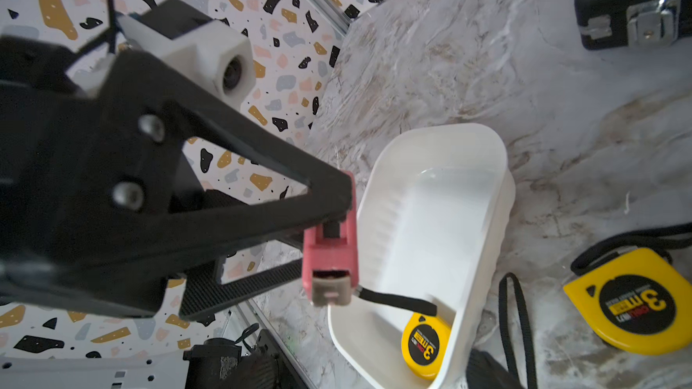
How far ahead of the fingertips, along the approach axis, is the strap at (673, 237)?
3.7 in

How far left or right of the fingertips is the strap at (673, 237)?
right 8.2 in

